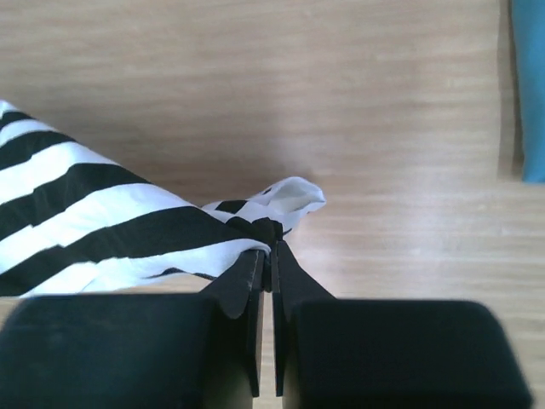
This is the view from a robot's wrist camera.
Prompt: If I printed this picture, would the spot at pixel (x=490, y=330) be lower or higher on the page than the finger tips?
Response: lower

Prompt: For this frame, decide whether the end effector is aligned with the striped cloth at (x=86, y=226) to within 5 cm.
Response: no

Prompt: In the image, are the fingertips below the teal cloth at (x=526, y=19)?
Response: yes

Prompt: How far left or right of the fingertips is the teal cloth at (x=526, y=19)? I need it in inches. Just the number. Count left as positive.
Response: -6.7

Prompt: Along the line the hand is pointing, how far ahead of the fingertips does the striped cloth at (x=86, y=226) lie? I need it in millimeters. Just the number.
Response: 34

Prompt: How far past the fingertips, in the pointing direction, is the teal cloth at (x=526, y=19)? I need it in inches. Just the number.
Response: 6.0

